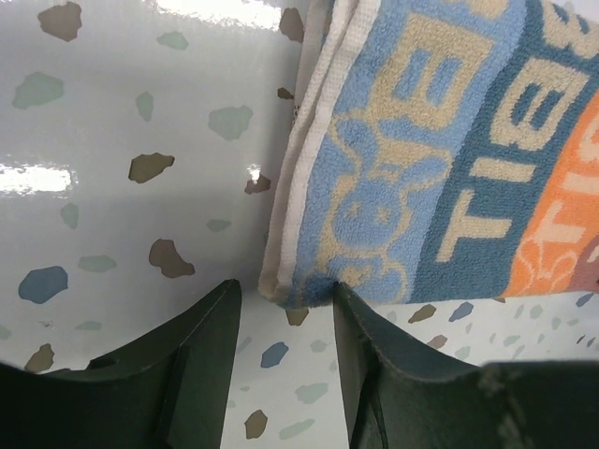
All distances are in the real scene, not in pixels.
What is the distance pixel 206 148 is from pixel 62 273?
2.55 inches

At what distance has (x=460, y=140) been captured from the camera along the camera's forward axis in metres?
0.144

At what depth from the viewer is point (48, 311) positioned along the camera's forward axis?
12.5 centimetres

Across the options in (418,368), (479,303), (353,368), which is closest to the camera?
(418,368)

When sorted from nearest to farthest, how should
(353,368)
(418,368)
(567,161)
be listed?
(418,368)
(353,368)
(567,161)

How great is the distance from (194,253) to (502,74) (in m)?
0.134

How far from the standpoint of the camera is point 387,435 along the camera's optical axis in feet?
0.208

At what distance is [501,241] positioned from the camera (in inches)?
7.02

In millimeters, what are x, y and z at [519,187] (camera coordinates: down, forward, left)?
(-19, 169, -100)

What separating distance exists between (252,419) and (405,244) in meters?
0.120

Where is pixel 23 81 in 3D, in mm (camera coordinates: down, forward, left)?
(-40, 99, 77)

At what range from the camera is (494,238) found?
0.576 feet

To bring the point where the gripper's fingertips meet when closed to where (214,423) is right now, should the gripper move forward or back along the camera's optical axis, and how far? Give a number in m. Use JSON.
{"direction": "back", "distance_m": 0.045}

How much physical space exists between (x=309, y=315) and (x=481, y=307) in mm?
123

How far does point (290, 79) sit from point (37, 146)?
0.267 ft

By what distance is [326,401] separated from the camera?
0.672ft

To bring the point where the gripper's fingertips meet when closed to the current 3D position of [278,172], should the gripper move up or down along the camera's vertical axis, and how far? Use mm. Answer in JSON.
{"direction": "up", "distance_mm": 45}

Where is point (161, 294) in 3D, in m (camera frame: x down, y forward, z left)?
(0.026, 0.139, 0.055)

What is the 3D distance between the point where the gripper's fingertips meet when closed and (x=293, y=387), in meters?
0.072

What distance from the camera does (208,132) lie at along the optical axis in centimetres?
12.3

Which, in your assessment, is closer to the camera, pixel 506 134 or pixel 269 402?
pixel 506 134

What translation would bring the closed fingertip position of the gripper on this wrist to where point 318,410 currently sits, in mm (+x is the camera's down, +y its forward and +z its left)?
(79, 57, -16)

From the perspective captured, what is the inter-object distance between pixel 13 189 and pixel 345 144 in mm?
104

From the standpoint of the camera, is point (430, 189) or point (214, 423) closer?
point (214, 423)

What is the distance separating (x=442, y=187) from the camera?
0.151 metres

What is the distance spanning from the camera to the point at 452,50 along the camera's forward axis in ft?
0.399
